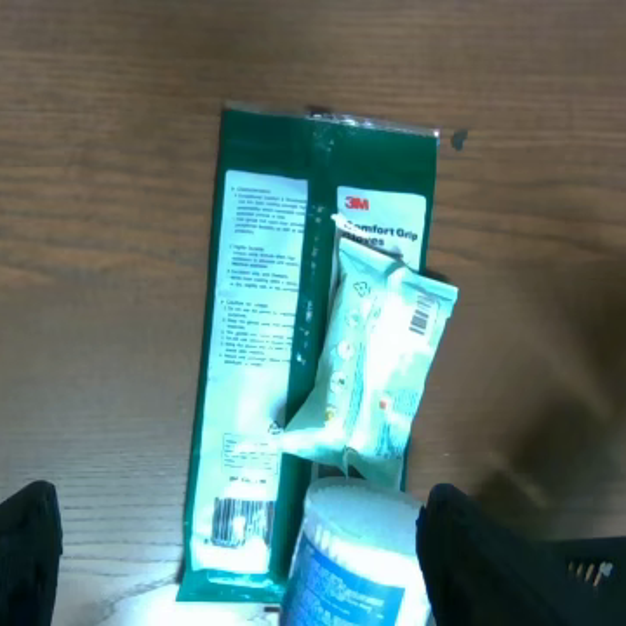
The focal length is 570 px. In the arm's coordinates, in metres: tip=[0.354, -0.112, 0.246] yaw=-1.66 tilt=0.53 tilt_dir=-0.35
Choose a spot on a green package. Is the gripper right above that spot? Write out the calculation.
Green package: at (313, 166)
Spot straight below the gripper: (170, 389)
Gap right in the image ≈ 0.085 m
Gap up in the image ≈ 0.140 m
Image right, in the arm's axes = (cos(yaw), sin(yaw)) = (cos(-1.66), sin(-1.66)) = (-0.089, -0.996)
Image up, in the arm's axes = (-sin(yaw), cos(yaw)) = (0.996, -0.089)
Move = gap right · image right + gap up · image up = 0.085 · (-0.089, -0.996) + 0.140 · (0.996, -0.089) = (0.132, -0.097) m
New position = tip + move = (0.354, -0.112) + (0.132, -0.097) = (0.486, -0.209) m
Distance to move = √(0.132² + (-0.097)²) = 0.164 m
Lined up (within 0.02 m)? 0.164 ≥ 0.02, so no
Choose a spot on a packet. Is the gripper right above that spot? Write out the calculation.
Packet: at (348, 426)
Spot straight below the gripper: (170, 389)
Gap right in the image ≈ 0.098 m
Gap up in the image ≈ -0.017 m
Image right, in the arm's axes = (cos(yaw), sin(yaw)) = (cos(-1.66), sin(-1.66)) = (-0.089, -0.996)
Image up, in the arm's axes = (-sin(yaw), cos(yaw)) = (0.996, -0.089)
Move = gap right · image right + gap up · image up = 0.098 · (-0.089, -0.996) + (-0.017) · (0.996, -0.089) = (-0.026, -0.096) m
New position = tip + move = (0.354, -0.112) + (-0.026, -0.096) = (0.328, -0.208) m
Distance to move = √((-0.026)² + (-0.096)²) = 0.099 m
Lined up (within 0.02 m)? 0.099 ≥ 0.02, so no
